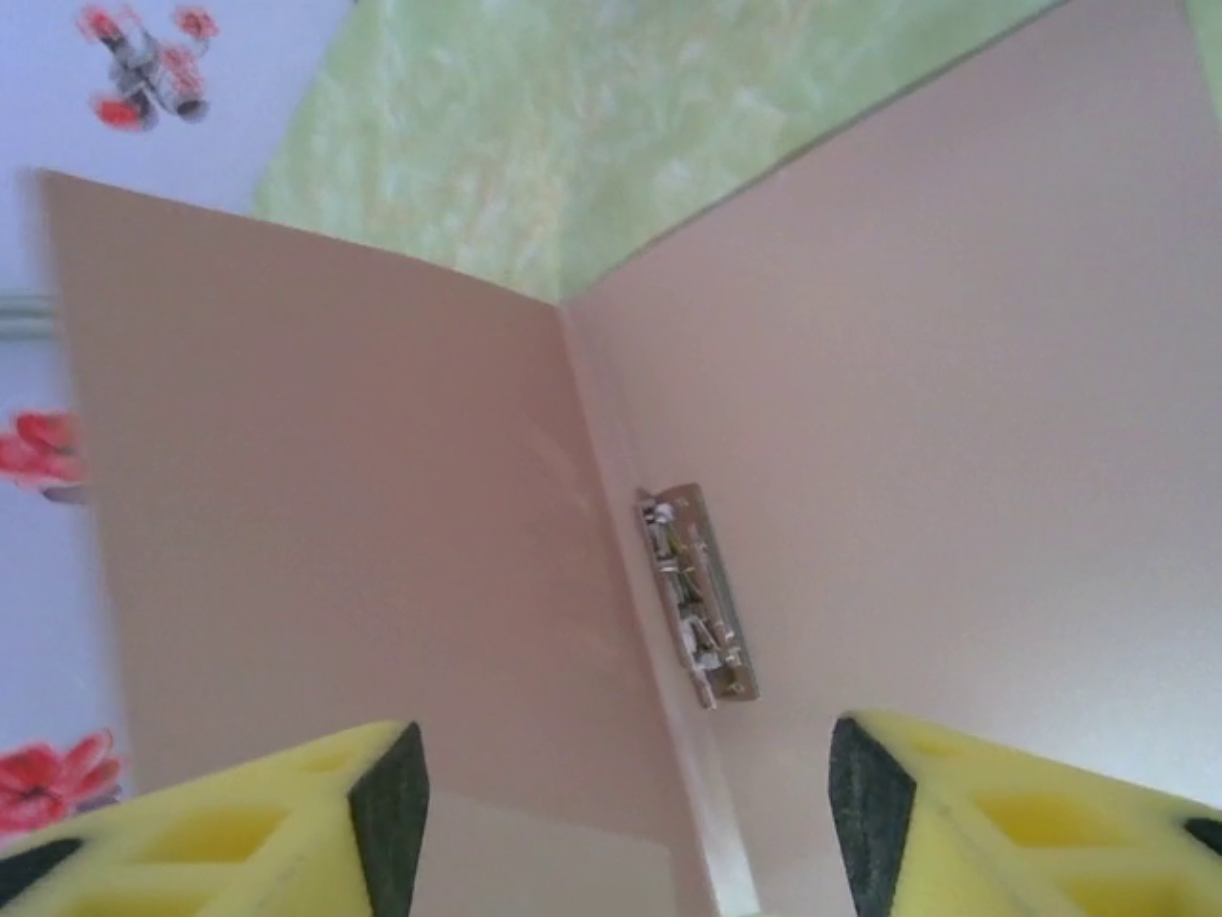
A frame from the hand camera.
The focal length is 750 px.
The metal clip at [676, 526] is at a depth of 13.3 in.
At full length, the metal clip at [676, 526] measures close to 3.9 in.
